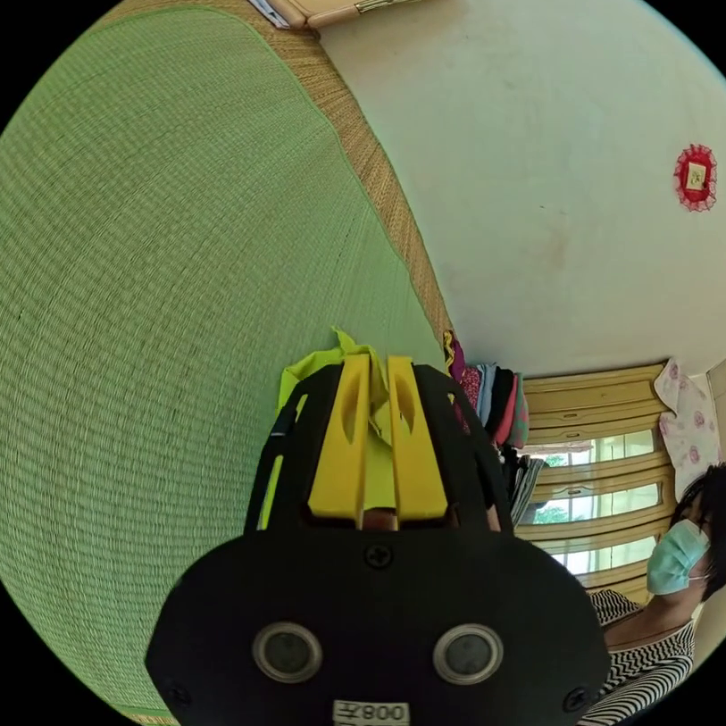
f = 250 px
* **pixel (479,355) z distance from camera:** 1.6 m
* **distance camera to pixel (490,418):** 1.4 m
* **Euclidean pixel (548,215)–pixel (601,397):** 1.7 m
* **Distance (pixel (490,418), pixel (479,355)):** 0.5 m
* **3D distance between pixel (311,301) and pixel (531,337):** 1.5 m
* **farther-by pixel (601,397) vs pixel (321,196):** 1.1 m
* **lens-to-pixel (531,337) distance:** 1.3 m
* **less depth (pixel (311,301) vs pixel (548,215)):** Pixel (311,301)
